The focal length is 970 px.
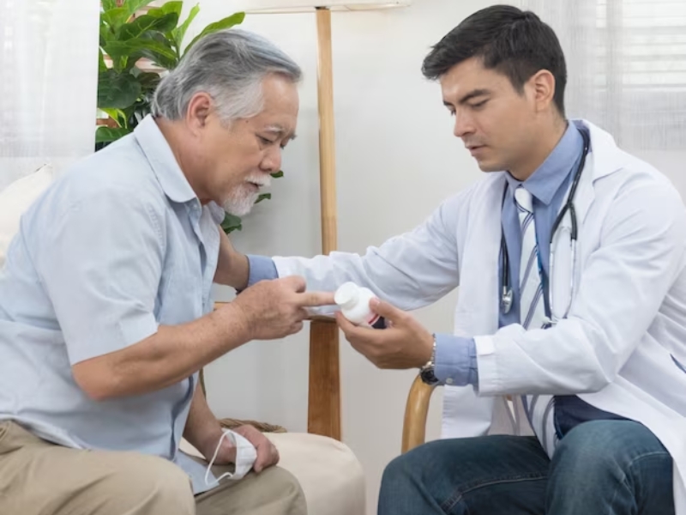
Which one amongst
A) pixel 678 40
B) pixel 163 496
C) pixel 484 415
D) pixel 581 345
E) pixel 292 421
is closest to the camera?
pixel 163 496

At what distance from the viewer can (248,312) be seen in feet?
4.98

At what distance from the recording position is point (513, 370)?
5.25ft

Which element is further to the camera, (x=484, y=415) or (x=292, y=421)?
(x=292, y=421)

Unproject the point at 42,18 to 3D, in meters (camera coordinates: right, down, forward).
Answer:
(-0.79, -0.63, 2.56)

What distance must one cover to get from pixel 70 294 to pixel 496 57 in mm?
894

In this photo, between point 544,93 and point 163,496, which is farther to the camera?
point 544,93

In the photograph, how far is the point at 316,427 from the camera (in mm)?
2131

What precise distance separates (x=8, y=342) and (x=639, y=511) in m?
1.03

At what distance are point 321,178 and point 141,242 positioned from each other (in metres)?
1.24

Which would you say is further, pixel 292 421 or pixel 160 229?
pixel 292 421

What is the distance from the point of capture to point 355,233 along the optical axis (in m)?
2.84

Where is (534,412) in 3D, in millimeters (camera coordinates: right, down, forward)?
(355, 287, 1796)

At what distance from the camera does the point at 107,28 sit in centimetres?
258

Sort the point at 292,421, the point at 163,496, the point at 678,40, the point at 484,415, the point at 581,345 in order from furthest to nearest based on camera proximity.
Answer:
the point at 292,421 → the point at 678,40 → the point at 484,415 → the point at 581,345 → the point at 163,496

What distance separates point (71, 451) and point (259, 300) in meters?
0.36

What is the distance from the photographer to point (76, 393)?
1.47 metres

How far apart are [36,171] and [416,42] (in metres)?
1.11

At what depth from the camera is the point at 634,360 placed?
170cm

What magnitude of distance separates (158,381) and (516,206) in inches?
32.0

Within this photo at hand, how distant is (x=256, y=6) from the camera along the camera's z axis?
2498 mm

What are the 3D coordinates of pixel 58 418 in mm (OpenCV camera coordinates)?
(-431, 244, 1469)

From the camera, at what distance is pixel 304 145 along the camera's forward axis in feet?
9.32
